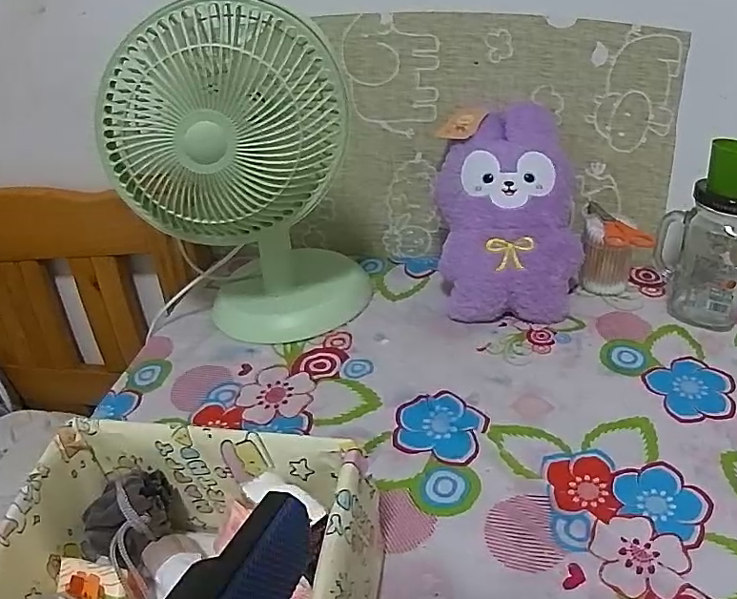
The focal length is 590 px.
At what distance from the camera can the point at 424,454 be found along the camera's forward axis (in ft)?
1.363

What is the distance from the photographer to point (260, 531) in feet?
0.344

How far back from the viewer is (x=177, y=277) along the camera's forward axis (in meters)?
0.728

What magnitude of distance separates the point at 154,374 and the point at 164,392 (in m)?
0.036

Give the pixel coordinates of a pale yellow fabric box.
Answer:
[177, 568]

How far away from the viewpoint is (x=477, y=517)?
0.358 meters

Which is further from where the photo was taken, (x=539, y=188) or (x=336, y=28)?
(x=336, y=28)

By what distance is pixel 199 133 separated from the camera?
420 millimetres

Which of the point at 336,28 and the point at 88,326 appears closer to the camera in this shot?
the point at 336,28

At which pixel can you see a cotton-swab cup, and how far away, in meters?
[606,261], 0.565 meters

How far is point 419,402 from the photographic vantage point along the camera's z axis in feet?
1.535

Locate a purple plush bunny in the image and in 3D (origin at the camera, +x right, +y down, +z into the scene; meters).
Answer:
(512, 233), at (0.131, -0.062, 0.527)

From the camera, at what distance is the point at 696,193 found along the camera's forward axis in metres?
0.476

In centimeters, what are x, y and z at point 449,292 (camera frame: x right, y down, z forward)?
(8.5, -0.7, 61.6)

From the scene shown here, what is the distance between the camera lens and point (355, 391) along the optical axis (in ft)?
1.607

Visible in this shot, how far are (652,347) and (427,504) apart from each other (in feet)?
0.889

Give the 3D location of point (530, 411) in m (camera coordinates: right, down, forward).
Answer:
(0.126, 0.088, 0.441)

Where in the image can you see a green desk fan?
(226, 167)

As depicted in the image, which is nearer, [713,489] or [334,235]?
[713,489]

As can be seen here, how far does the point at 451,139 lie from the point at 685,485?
1.285 ft

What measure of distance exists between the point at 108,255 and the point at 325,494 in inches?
22.61
